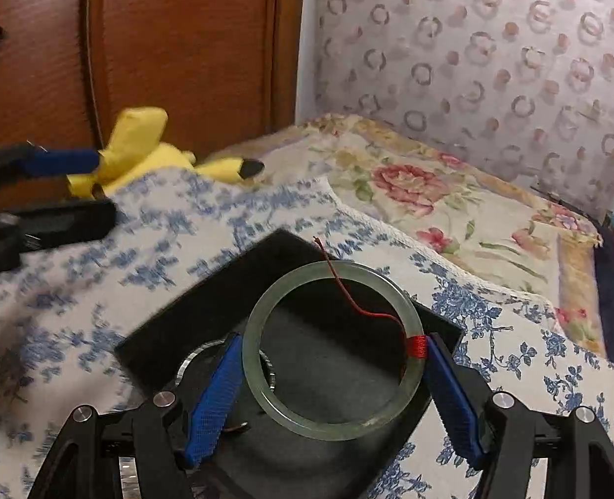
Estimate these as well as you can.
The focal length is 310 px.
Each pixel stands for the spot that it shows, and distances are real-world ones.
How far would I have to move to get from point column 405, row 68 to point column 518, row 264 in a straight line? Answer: About 1.494 metres.
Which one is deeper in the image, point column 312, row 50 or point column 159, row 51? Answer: Point column 312, row 50.
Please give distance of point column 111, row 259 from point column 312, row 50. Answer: About 2.146 metres.
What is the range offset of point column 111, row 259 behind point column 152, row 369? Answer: About 0.104 metres.
